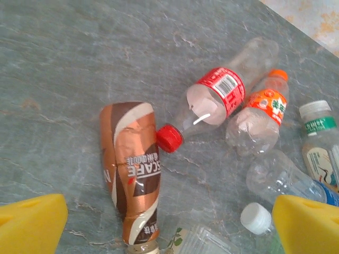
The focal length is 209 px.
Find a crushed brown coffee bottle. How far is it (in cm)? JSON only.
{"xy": [131, 169], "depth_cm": 19.2}
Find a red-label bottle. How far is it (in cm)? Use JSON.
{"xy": [222, 92], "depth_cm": 24.6}
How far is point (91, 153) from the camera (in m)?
0.24
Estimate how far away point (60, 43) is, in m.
0.27
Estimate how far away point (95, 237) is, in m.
0.21
